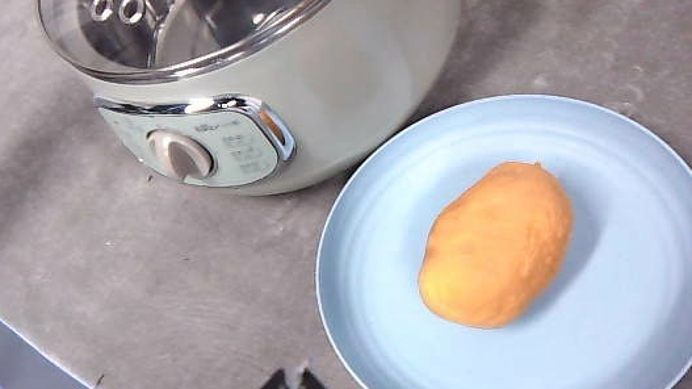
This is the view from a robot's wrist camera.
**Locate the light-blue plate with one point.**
[598, 377]

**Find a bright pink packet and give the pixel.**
No bright pink packet in view, so I can't say.

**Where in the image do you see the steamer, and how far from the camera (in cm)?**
[376, 75], 32.6 cm

